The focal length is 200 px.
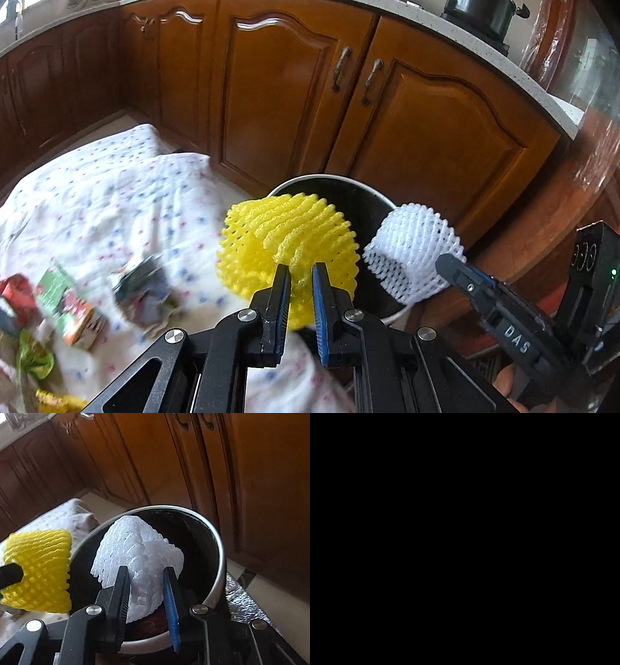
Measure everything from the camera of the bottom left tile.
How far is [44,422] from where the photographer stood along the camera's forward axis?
1.176 metres

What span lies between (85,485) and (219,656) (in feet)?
5.626

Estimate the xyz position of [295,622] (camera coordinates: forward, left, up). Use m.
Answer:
(0.490, -0.459, -0.283)

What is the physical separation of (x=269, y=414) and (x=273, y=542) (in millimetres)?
334

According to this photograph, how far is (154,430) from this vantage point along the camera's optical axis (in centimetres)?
52.4

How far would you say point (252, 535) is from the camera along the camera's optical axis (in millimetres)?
534

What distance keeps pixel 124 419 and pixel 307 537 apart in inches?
25.75

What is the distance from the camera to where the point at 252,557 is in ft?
1.955

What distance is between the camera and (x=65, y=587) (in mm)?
163

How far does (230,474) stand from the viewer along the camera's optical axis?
44.9cm

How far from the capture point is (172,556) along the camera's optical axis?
138 millimetres

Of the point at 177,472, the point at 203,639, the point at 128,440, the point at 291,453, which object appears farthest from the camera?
the point at 128,440

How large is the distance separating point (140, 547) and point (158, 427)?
49.7cm

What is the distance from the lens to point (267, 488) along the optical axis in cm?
38.8

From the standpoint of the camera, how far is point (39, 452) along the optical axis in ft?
4.145

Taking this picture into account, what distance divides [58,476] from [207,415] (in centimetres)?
143.1

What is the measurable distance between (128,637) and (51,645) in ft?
0.396

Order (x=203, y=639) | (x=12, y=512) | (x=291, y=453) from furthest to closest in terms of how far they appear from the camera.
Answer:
(x=12, y=512)
(x=291, y=453)
(x=203, y=639)

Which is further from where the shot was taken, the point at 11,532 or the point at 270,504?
the point at 11,532

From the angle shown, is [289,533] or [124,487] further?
[124,487]

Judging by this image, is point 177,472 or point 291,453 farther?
point 177,472

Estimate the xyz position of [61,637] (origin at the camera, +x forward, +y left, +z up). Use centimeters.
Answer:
(6.5, 3.6, -4.0)

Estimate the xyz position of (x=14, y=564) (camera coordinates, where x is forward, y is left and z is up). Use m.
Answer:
(0.142, 0.121, -0.026)
